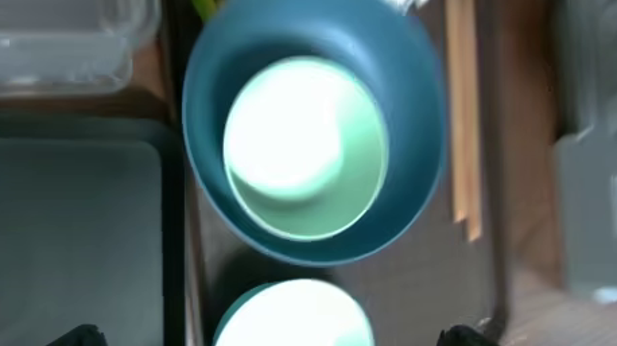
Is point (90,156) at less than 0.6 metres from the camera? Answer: Yes.
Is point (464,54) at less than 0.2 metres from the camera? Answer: No.
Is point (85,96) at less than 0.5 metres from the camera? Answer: Yes.
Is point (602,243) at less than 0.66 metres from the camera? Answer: Yes.
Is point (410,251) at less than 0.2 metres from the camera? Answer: No.
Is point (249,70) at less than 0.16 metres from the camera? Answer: No.
